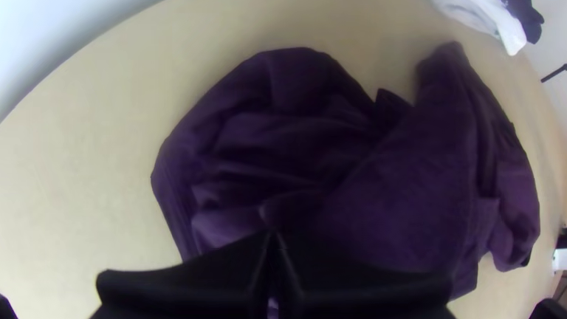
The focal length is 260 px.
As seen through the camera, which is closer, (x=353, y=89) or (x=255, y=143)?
(x=255, y=143)

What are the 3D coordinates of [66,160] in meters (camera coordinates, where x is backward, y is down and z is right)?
(-0.178, -0.001, -0.207)

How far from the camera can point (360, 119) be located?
0.181 metres

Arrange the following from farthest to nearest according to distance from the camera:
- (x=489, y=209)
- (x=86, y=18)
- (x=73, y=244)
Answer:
(x=86, y=18) > (x=73, y=244) > (x=489, y=209)

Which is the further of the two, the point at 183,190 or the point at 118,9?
the point at 118,9

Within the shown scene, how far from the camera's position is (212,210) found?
15.0cm

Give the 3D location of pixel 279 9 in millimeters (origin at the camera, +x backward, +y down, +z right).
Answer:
(-249, -168, -3)

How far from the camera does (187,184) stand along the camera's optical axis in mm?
164

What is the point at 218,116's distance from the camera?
0.172 m

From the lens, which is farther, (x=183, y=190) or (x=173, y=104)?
(x=173, y=104)

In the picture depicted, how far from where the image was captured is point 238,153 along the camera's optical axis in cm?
16.0

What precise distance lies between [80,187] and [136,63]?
132mm

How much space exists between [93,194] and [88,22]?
0.386 m

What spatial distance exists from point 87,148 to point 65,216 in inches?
2.71

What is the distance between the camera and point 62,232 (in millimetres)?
161

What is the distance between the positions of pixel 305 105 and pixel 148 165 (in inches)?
5.28

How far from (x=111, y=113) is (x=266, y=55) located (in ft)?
0.496

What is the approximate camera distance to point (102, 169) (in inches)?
7.18

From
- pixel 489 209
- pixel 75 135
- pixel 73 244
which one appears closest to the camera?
pixel 489 209

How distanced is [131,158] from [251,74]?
0.401ft

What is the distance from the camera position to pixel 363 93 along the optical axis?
0.691 ft

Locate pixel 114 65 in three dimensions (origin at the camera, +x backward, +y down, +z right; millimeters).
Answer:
(-207, -100, -172)

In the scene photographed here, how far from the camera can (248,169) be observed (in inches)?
6.03
